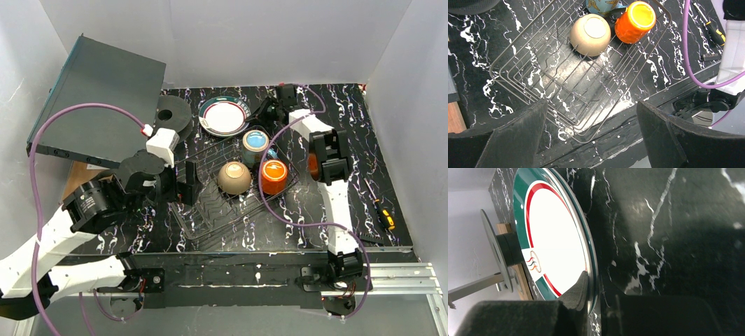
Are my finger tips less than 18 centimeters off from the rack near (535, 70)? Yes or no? No.
